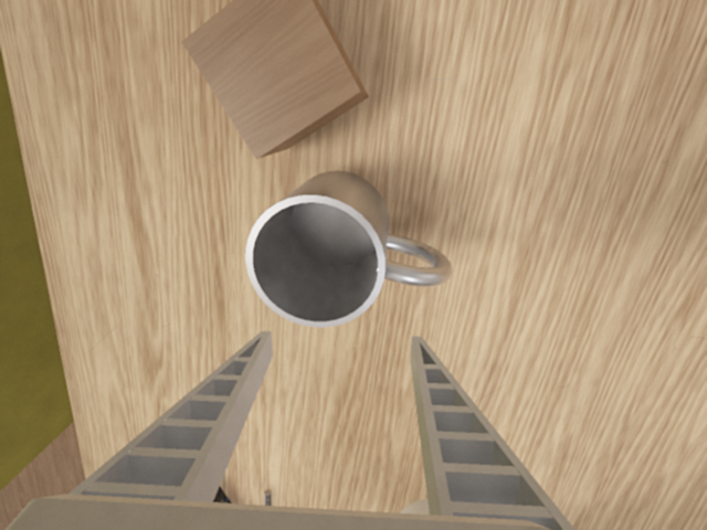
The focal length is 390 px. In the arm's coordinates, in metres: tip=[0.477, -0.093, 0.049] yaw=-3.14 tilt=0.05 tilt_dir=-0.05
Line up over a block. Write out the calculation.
Block: at (275, 70)
Going straight down, the gripper lands at: (367, 235)
Error right in the image ≈ -0.039 m
Error up in the image ≈ 0.090 m
Image right, in the arm's axes = (cos(yaw), sin(yaw)) = (cos(-3.14), sin(-3.14)) = (-1.000, -0.002)
Image up, in the arm's axes = (-sin(yaw), cos(yaw)) = (0.002, -1.000)
Move = error right × image right + error up × image up = -0.039 × (-1.000, -0.002) + 0.090 × (0.002, -1.000) = (0.039, -0.090) m
New position = tip + move = (0.477, -0.093) + (0.039, -0.090) = (0.516, -0.183) m
Distance to move = √(0.039² + (-0.090)²) = 0.098 m
Lined up already (within 0.02 m)? 0.098 ≥ 0.02, so no
